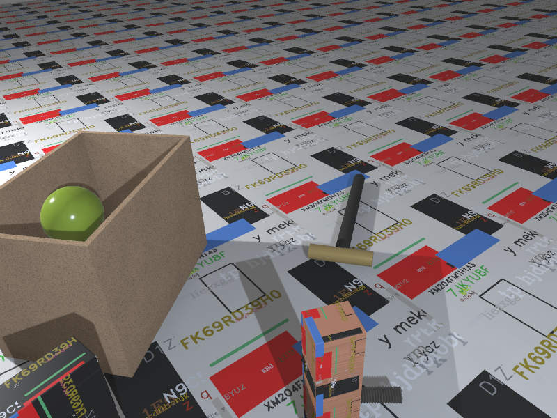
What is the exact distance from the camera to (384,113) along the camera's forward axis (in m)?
1.372

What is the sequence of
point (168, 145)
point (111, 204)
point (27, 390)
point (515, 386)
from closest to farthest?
point (27, 390), point (515, 386), point (168, 145), point (111, 204)

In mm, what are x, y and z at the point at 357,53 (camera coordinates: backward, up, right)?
(-2000, 696, 353)

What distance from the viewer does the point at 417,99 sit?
4.781 ft

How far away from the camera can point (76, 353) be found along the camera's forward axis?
1.386 feet

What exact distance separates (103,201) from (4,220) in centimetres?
22.8

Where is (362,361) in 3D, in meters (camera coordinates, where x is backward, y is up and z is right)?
(-0.427, -0.145, 0.080)

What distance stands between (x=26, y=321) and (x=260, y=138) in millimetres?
804

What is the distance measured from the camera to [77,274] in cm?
51.0

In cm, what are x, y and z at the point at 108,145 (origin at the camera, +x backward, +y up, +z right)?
(-76.3, 10.9, -29.0)

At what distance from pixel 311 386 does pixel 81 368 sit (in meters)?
0.220

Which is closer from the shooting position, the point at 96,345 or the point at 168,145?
the point at 96,345

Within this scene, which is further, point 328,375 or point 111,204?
point 111,204

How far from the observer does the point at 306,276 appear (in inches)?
29.78

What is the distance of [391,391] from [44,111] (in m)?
1.473

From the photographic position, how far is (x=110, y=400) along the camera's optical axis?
453mm

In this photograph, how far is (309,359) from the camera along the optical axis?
43.4 cm

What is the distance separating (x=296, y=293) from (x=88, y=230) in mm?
327

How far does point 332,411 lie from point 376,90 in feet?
4.252

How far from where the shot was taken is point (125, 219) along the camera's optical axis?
0.555m

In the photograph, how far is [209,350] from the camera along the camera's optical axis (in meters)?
0.632

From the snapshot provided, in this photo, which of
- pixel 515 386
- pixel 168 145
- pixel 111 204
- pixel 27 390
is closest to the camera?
pixel 27 390
